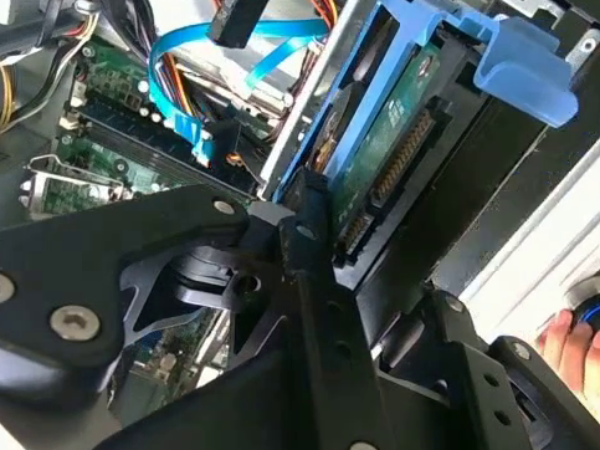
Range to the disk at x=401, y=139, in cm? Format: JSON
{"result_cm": 11.6}
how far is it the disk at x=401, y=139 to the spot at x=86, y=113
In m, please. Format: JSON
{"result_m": 0.294}
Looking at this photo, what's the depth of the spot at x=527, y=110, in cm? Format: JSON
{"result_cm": 9.8}
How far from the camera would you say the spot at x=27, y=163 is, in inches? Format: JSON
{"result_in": 14.6}
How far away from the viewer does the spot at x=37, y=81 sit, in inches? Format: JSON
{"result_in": 14.7}
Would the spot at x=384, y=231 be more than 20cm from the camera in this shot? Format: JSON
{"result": false}
